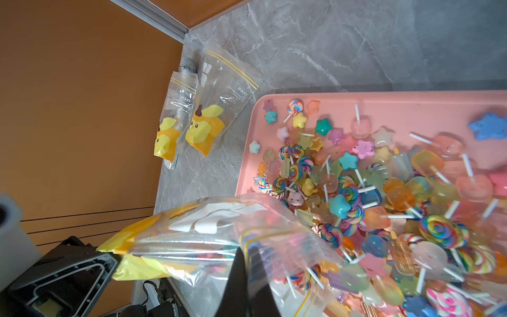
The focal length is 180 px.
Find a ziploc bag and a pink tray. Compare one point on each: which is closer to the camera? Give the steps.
Ziploc bag: pixel (229, 78), depth ~ 36.9 cm
Pink tray: pixel (426, 113), depth ~ 19.0 cm
Compare the depths: 19.0 < 36.9
Answer: pink tray
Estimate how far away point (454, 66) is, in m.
0.183
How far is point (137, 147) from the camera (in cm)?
60.1
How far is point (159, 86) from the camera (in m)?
0.615
